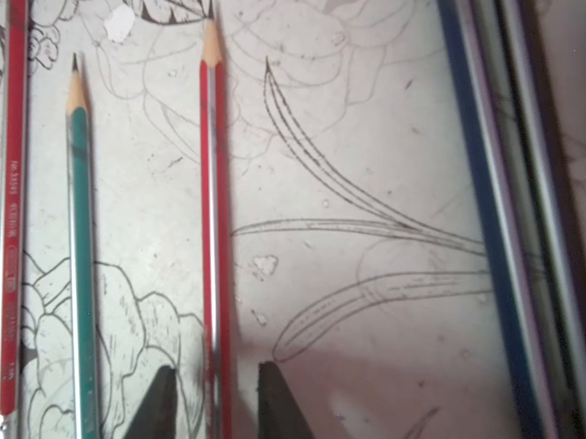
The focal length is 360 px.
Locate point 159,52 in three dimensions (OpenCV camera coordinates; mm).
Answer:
(-43, -50, 106)

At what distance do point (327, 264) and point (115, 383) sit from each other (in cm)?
7.5

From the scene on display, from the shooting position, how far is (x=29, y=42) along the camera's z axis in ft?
0.36

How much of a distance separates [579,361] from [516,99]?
5.4 centimetres

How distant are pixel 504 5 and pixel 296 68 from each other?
4.9 centimetres

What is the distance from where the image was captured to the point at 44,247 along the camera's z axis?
0.368ft

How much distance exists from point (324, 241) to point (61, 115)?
0.316 ft

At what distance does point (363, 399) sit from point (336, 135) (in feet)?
0.21

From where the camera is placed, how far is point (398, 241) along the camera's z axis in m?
0.10

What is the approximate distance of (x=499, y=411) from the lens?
0.10m

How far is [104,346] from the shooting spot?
0.362 ft

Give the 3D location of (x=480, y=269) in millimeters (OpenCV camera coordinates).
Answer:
(43, 10, 100)

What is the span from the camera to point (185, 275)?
10.7cm

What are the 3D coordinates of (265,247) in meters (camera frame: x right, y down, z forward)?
(-0.009, 0.007, 0.104)

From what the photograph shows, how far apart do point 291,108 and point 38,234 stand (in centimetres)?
9.5

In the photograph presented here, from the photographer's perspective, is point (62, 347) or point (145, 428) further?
point (62, 347)

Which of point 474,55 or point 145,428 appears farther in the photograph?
point 474,55

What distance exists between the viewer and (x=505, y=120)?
95 millimetres

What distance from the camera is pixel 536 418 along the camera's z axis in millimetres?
95

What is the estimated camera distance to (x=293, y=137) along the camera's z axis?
0.10 metres

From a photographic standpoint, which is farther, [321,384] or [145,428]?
[321,384]
